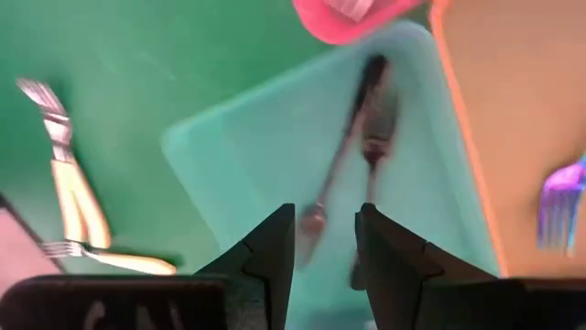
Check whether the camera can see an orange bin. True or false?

true

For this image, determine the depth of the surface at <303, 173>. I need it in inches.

10.7 in

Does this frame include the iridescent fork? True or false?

true

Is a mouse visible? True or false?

false

